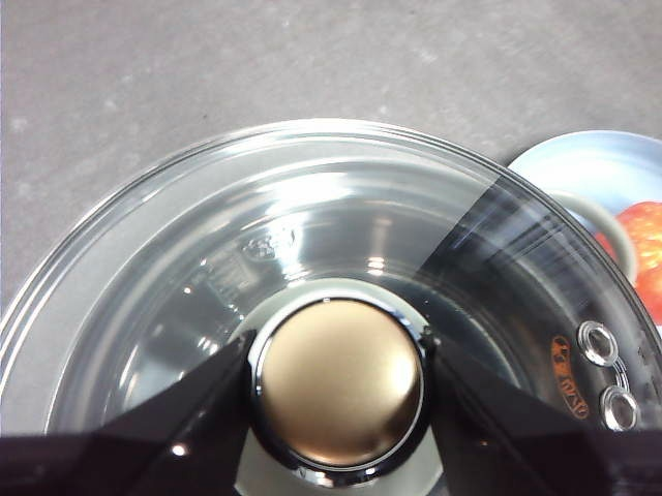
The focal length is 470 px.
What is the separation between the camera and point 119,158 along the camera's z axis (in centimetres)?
40.9

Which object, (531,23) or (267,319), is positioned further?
(531,23)

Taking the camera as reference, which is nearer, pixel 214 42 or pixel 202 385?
pixel 202 385

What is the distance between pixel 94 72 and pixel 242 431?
0.456 meters

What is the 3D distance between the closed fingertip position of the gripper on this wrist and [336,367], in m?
0.028

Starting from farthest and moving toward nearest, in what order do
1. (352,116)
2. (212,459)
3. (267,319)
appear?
(352,116) > (267,319) > (212,459)

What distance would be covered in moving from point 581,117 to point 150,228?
389 mm

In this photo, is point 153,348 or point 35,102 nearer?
point 153,348

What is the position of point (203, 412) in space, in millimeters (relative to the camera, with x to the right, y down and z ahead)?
(-25, 30, 87)

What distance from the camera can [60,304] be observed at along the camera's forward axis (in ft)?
0.497

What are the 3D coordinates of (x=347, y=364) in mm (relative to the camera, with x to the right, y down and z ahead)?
(2, 26, 105)

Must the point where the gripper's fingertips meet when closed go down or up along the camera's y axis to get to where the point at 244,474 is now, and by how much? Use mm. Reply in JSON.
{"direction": "down", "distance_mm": 27}

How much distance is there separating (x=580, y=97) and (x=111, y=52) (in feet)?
1.464

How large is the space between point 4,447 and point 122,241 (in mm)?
116

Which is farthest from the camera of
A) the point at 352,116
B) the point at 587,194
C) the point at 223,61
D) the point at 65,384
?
the point at 223,61

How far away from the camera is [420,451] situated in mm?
121

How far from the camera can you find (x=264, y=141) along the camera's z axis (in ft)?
0.580

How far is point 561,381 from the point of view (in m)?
0.168

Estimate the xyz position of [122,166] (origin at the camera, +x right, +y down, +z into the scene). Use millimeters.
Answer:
(-186, -70, 405)

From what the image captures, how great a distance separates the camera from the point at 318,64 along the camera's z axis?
0.449m

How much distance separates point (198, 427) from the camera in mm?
85

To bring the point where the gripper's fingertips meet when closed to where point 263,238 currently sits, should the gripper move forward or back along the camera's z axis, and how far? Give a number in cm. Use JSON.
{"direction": "forward", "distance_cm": 5.1}

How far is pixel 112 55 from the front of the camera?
46.2 centimetres

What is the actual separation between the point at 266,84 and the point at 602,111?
0.303m

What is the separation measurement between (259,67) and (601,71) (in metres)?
0.319

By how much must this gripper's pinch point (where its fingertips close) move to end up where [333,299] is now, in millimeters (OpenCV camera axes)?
(-1, -15, -23)

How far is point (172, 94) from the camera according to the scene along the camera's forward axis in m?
0.437
